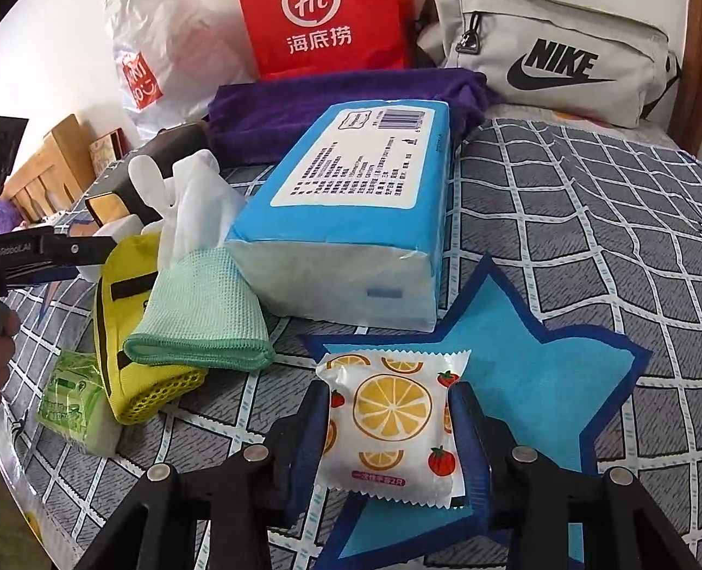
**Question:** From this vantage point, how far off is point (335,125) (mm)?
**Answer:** Around 194 millimetres.

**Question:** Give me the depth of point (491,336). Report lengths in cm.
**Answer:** Around 14.1 centimetres.

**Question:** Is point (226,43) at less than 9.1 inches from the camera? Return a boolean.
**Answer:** False

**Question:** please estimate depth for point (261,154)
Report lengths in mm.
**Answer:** Around 291 millimetres.

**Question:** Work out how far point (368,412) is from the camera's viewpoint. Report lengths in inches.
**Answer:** Around 4.4 inches.

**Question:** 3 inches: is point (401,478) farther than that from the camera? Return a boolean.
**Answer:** True

